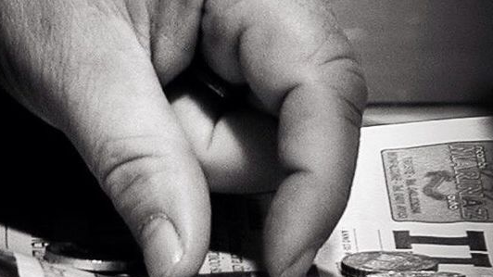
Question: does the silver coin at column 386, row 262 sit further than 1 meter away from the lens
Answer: no

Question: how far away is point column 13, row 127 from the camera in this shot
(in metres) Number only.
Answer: 0.551

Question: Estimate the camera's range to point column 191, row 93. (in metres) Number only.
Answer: 0.511

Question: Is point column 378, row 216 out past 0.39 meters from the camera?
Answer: yes

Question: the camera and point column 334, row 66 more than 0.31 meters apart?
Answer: yes

